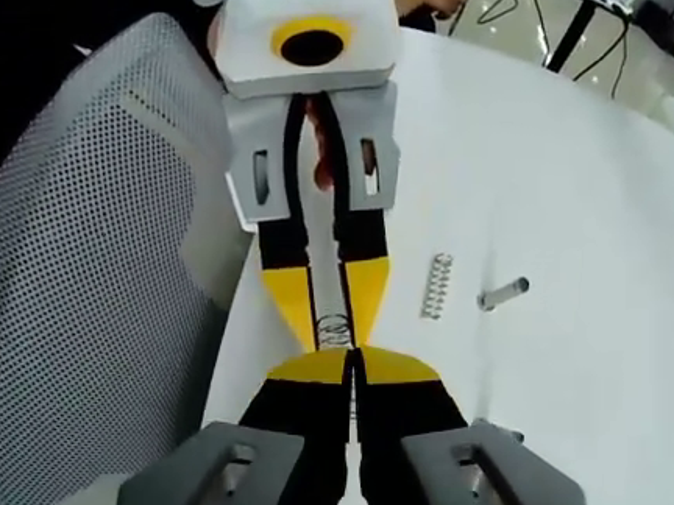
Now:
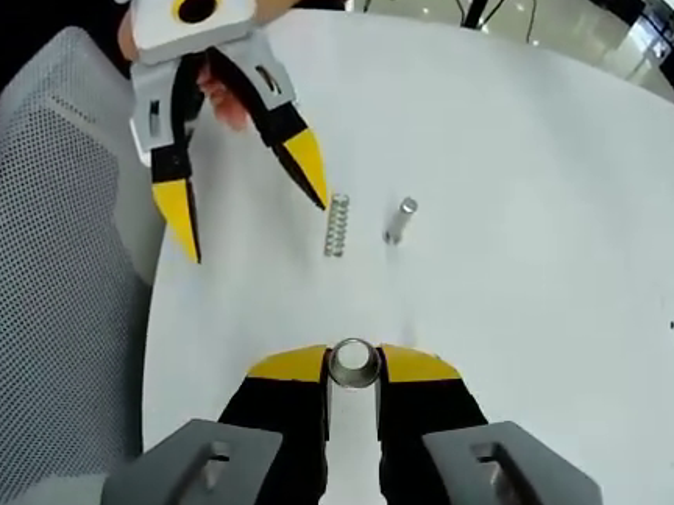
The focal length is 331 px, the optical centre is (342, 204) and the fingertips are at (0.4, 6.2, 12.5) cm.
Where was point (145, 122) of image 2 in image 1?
[249, 181]
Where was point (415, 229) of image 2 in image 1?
[513, 302]
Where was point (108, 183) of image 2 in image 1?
[186, 199]
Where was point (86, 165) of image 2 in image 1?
[164, 177]
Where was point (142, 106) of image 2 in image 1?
[242, 154]
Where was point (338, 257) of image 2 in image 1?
[435, 320]
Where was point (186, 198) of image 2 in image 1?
[307, 287]
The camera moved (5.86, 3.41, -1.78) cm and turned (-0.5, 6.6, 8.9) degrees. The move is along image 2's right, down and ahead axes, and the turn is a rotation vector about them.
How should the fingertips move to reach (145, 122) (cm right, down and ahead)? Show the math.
Match in image 1: (249, 181)
Lens distortion: too large to triangulate
Estimated depth: about 16.6 cm
Right of the camera: about -11.5 cm
Down from the camera: about -4.8 cm
From the fingertips = (right, down, depth) - fingertips = (-11.5, -4.8, 16.6) - (0.4, 6.2, 12.5) = (-11.9, -11.0, 4.1) cm
If I closed now, would that point be between the fingertips? no
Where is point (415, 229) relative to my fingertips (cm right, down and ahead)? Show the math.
Match in image 1: (513, 302)
Lens distortion: too large to triangulate
Estimated depth: about 28.0 cm
Right of the camera: about 6.4 cm
Down from the camera: about 2.2 cm
From the fingertips = (right, down, depth) - fingertips = (6.4, 2.2, 28.0) - (0.4, 6.2, 12.5) = (6.0, -4.0, 15.5) cm
If I closed now, would that point be between the fingertips? no
